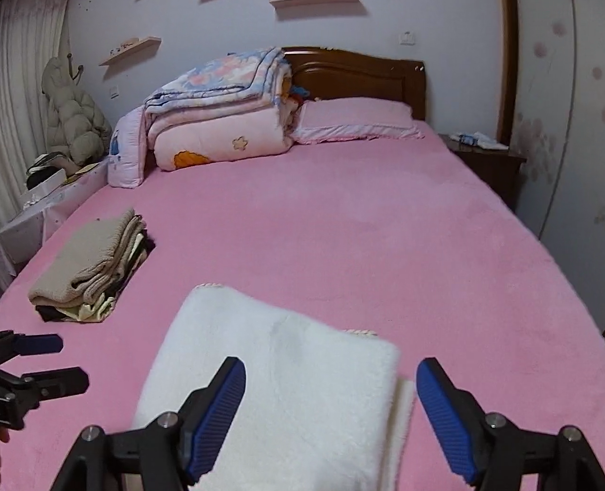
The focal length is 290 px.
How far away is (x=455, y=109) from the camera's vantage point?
1.410 m

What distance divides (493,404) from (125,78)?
2.386 meters

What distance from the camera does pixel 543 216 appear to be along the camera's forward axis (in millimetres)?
1088

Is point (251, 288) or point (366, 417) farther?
point (251, 288)

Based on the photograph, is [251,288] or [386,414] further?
[251,288]

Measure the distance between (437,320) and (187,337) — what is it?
1.099 ft

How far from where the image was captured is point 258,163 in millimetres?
1059

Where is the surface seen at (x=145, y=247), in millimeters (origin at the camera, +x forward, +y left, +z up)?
(620, 372, 5)

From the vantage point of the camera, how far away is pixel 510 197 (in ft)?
4.264

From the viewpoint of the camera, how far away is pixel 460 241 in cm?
51.8

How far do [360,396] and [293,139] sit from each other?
119.6cm

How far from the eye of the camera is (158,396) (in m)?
0.259

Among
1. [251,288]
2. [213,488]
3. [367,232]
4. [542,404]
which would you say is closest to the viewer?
[213,488]

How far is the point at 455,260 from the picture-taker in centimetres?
47.0

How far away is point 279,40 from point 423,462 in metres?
1.826

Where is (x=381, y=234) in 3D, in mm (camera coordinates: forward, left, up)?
(562, -156, 23)

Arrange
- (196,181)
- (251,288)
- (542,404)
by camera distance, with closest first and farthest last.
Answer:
(542,404), (251,288), (196,181)

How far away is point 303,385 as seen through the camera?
26.5cm

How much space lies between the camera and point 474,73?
1.270m

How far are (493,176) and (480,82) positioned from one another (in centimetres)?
63.6

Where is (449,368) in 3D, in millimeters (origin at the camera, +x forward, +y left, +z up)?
(297, -177, -146)

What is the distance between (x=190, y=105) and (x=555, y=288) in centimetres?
128.8
